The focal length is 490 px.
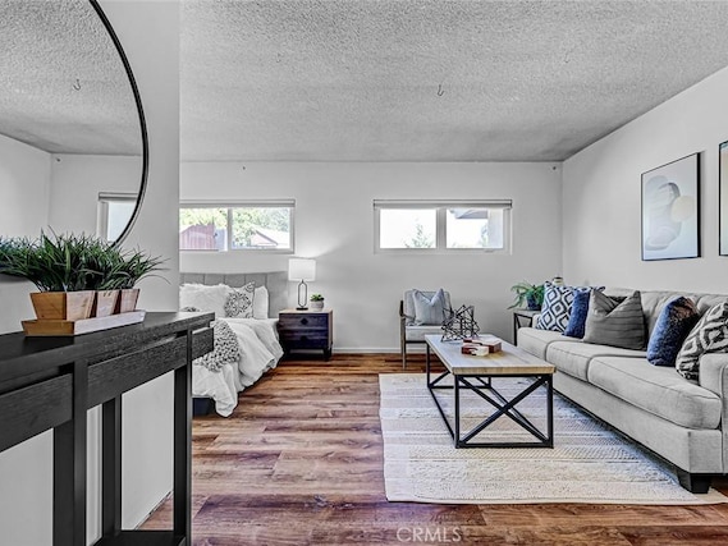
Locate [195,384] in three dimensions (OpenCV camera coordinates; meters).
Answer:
(-1.18, 0.78, 3.42)

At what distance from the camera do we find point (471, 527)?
76.3 inches

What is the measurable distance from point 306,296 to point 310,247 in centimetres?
62

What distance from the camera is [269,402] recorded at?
3835 millimetres

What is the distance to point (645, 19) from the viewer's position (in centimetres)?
265

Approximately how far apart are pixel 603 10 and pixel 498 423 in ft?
8.19

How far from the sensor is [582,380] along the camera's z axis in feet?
10.7

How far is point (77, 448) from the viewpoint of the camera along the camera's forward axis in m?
0.95

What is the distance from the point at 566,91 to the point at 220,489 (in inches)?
141

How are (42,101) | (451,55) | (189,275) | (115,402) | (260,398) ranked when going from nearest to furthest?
1. (42,101)
2. (115,402)
3. (451,55)
4. (260,398)
5. (189,275)

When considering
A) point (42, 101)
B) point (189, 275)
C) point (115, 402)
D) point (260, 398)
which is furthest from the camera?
point (189, 275)

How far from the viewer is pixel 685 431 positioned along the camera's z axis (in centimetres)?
221

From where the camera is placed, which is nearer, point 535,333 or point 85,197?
point 85,197

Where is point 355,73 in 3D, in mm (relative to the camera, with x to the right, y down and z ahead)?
(-62, -1395, 3398)

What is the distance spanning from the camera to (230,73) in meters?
3.39

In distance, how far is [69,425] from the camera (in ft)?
3.07

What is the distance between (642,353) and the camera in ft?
10.6

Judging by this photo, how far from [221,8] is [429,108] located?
2.03 m

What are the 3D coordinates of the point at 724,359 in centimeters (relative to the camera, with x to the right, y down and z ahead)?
(167, 40, 222)

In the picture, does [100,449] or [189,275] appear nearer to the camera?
[100,449]

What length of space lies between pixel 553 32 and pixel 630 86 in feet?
3.99

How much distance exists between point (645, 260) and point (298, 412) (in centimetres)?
326

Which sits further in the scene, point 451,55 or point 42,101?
point 451,55
